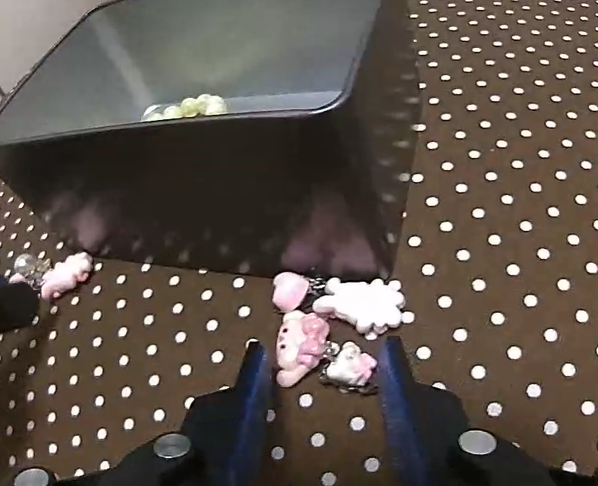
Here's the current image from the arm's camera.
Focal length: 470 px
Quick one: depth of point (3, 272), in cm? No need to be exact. 20 cm
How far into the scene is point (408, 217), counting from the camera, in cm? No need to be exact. 16 cm
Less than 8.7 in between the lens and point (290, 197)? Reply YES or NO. YES
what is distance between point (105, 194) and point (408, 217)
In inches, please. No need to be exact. 4 in
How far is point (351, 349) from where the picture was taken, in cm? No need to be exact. 13 cm
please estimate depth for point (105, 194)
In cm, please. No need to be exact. 14 cm
